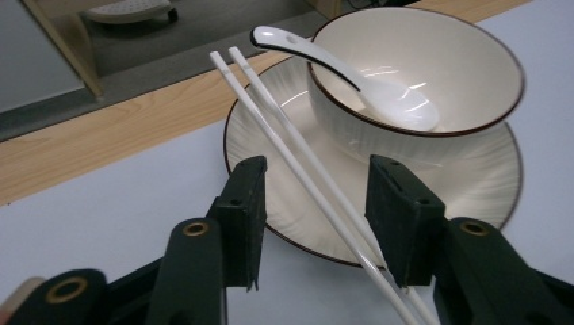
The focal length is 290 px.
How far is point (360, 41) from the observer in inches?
7.49

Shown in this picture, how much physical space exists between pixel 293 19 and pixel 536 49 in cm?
137.8

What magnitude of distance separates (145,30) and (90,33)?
28.4 cm

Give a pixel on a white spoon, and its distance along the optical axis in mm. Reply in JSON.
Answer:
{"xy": [378, 92], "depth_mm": 187}

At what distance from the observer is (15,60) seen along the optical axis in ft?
3.316

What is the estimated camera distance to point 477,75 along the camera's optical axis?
6.83 inches

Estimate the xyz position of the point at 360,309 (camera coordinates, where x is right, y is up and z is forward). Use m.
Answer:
(0.038, -0.077, 0.153)

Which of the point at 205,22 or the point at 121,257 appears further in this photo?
the point at 205,22

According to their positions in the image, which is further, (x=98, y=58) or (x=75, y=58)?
(x=98, y=58)

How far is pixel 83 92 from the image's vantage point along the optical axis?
3.855ft

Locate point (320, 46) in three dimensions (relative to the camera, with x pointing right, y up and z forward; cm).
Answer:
(1.8, 6.4, 16.2)

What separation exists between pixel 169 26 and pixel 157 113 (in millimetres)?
1468

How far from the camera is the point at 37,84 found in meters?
1.087

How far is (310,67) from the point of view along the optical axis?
0.509ft

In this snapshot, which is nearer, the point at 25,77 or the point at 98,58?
the point at 25,77

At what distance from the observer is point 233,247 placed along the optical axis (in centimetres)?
7.6

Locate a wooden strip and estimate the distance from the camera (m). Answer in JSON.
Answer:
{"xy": [102, 142], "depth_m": 0.258}

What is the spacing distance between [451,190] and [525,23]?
24.3cm

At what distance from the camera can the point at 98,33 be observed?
148.7cm
